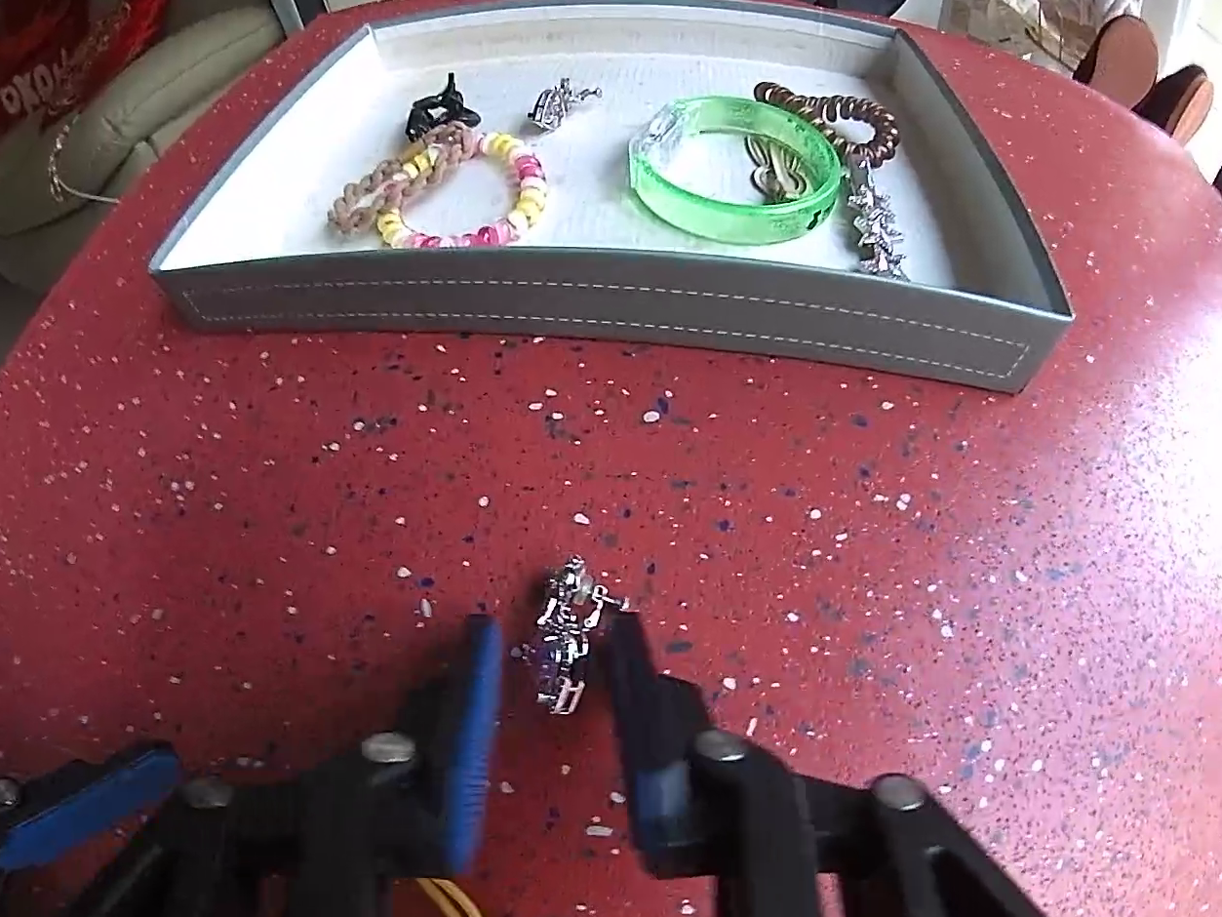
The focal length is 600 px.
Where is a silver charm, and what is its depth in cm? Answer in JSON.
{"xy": [572, 598], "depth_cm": 13.4}
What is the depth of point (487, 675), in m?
0.098
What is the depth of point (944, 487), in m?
0.135
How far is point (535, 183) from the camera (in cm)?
19.0
